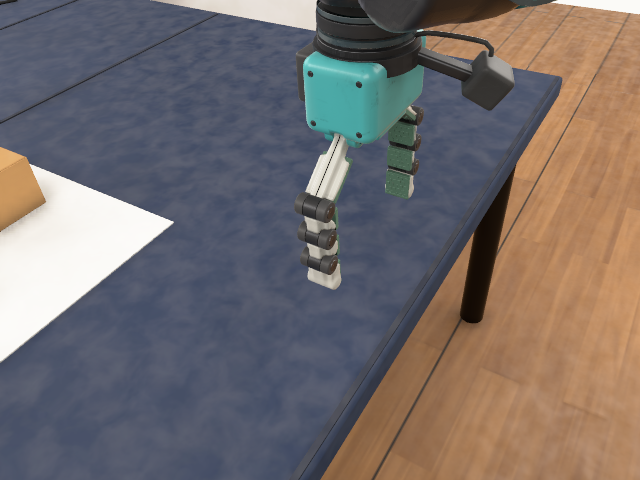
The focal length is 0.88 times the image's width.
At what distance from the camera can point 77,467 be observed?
23.44 inches

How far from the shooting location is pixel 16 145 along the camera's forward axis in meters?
1.113

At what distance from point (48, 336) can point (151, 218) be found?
25.2 cm

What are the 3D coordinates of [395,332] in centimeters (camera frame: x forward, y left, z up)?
(71.6, -9.6, -11.7)

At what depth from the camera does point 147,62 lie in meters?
1.397

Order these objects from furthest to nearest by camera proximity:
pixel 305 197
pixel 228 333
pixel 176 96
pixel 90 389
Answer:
pixel 176 96, pixel 228 333, pixel 90 389, pixel 305 197

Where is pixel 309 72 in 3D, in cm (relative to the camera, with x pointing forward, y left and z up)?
(34.7, 0.6, 10.3)

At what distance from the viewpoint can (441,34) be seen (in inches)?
13.48

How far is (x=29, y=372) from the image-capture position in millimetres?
692

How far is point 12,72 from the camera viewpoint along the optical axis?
1385mm

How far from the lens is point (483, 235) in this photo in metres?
1.473

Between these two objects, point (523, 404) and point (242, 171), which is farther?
point (523, 404)

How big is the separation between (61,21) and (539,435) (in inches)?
68.44

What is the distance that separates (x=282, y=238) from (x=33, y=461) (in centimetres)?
43.3

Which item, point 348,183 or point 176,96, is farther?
point 176,96

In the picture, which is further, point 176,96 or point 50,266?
point 176,96

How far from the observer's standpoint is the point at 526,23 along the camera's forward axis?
3.486m

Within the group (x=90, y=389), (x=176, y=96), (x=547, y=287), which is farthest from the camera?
(x=547, y=287)

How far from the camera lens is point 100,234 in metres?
0.886

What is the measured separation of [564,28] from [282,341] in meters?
3.390

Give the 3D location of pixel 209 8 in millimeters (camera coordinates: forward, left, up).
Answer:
(3275, 641, 1342)

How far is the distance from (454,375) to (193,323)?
100.8 centimetres

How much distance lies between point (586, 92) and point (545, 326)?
1606 millimetres
